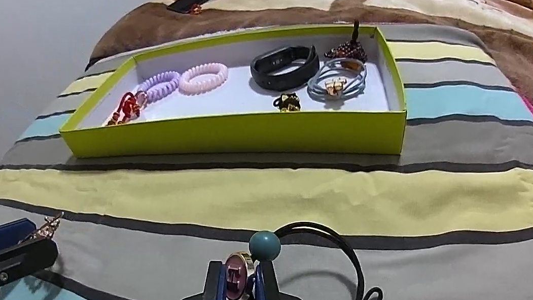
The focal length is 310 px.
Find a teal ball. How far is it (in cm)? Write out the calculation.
Pixel: (265, 244)
Edges: (248, 246), (280, 246)
Size in the image = 280 − 248 = 32 px
Real size ≈ 1.3 cm
Distance from the camera = focal length × real size ÷ size in the image = 310 × 1.3 ÷ 32 = 12.6 cm
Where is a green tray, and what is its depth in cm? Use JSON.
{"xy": [240, 142], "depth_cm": 20.4}
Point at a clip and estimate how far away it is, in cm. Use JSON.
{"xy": [49, 226], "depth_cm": 17.6}
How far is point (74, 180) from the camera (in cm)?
24.5
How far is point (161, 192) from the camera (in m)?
0.204
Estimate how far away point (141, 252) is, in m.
0.175
